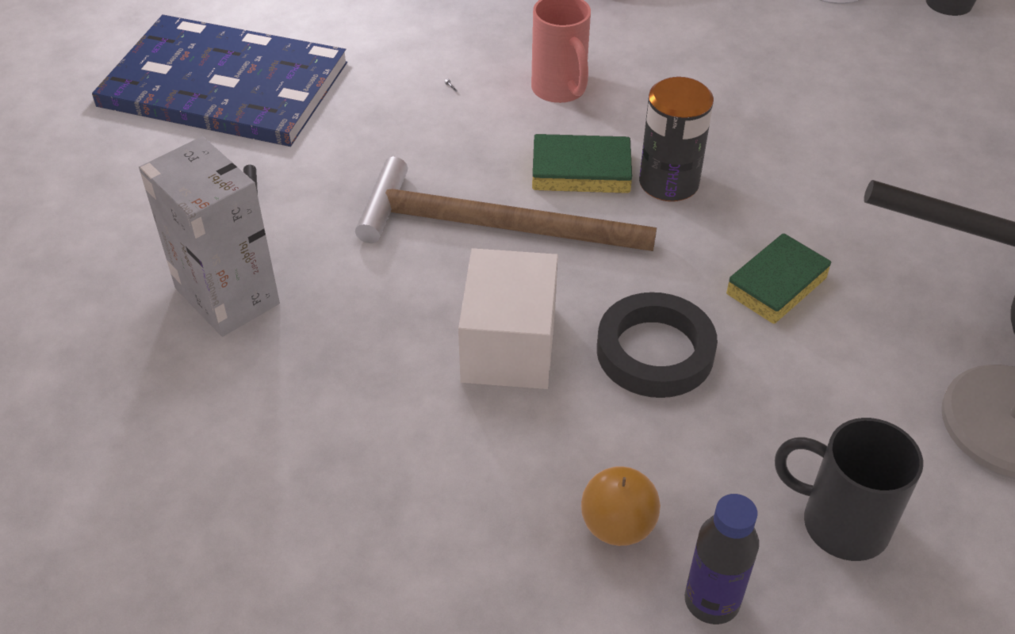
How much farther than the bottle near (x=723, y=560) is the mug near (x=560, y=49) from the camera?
1.5 ft
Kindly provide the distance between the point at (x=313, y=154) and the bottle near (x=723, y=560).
2.3 ft
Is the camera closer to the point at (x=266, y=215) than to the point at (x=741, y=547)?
Nope
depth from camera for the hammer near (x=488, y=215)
4.0 ft
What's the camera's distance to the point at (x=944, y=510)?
3.3 ft
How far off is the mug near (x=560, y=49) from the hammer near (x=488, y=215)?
0.8 ft
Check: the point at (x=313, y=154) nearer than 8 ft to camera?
Yep
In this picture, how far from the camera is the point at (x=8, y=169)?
4.2 ft
